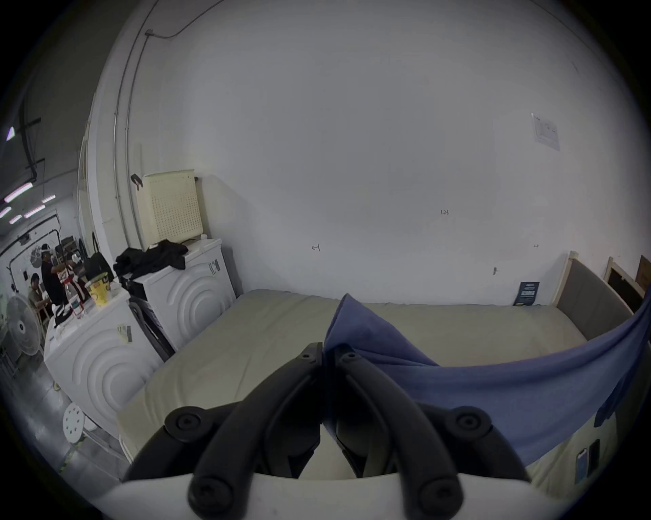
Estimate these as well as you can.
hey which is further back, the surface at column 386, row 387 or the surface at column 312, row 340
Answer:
the surface at column 312, row 340
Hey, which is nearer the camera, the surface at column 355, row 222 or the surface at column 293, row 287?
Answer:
the surface at column 355, row 222
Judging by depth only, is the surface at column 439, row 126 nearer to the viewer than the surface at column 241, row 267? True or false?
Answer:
true
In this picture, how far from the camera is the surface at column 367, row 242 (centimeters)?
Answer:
about 93.7 centimeters
